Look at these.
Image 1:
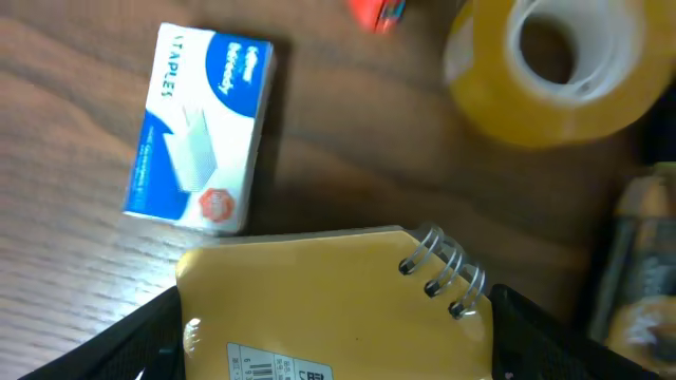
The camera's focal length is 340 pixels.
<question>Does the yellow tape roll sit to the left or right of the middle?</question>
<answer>right</answer>
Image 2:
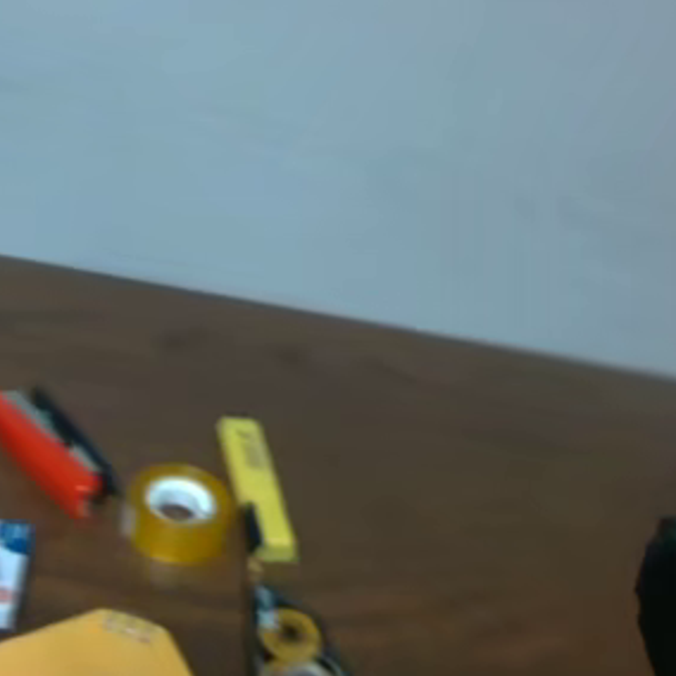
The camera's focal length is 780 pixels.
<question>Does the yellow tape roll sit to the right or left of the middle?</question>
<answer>left</answer>
